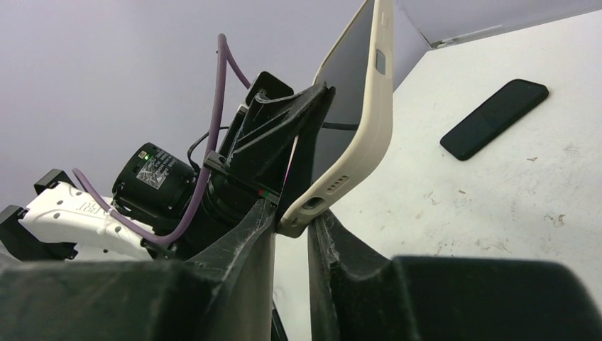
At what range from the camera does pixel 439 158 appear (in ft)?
1.68

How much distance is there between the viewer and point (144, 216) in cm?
28.0

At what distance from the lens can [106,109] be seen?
667mm

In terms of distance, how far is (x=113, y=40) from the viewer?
2.112 ft

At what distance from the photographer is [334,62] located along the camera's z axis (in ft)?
0.65

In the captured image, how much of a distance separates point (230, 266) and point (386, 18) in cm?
13.0

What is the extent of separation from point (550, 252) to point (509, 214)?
64 mm

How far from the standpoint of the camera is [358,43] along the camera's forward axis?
0.16 m

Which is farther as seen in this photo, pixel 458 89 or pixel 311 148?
pixel 458 89

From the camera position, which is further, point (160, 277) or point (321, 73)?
point (321, 73)

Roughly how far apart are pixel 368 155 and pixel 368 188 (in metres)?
0.53

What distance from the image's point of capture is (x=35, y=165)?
2.130ft

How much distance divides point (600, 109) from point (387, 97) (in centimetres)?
41.7

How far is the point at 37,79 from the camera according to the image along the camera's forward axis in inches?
24.35

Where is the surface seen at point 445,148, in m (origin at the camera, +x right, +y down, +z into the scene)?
(0.241, -0.035, 0.505)

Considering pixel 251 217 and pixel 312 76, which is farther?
pixel 312 76

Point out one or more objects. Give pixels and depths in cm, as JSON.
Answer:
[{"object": "separate black phone", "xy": [495, 118], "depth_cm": 46.1}]

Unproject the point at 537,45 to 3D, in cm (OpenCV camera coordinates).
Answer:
(40.1, -20.8, 51.0)
